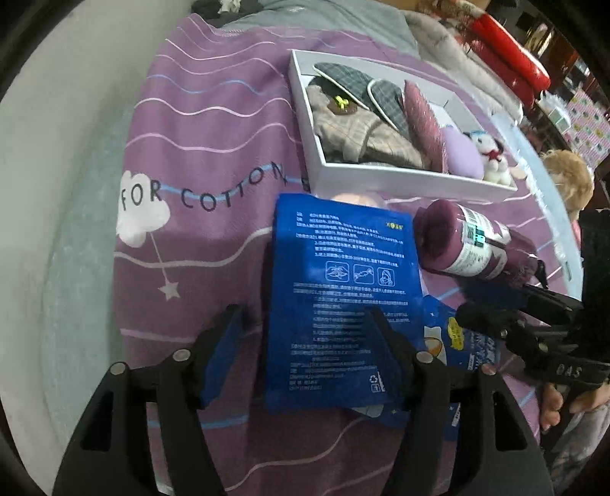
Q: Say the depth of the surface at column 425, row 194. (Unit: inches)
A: 7.2
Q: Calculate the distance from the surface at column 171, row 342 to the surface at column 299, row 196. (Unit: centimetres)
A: 10.7
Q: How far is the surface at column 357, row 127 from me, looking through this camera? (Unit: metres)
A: 0.149
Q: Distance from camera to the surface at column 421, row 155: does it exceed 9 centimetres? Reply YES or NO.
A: YES.
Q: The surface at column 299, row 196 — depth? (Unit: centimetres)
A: 14.1
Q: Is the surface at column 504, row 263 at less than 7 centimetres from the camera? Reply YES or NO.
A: NO.
